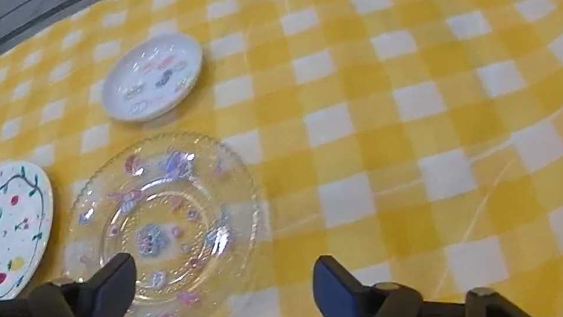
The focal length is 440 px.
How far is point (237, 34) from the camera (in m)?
0.367
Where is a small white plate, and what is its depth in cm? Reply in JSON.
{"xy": [151, 80], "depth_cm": 37.3}
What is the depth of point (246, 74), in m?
0.339
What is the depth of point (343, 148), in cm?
27.0
